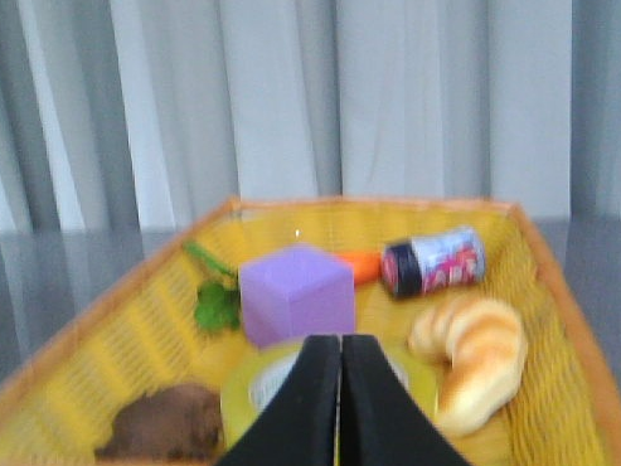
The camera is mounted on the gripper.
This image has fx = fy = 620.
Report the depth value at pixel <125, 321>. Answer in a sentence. Its depth is about 38.9 cm.
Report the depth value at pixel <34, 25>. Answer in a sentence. Its depth is about 71.1 cm.
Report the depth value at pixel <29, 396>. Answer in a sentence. Its depth is about 30.4 cm.
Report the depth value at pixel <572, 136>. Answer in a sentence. Its depth is about 71.6 cm.
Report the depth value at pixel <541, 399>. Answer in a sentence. Its depth is about 32.5 cm.
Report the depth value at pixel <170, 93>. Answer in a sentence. Its depth is about 74.7 cm.
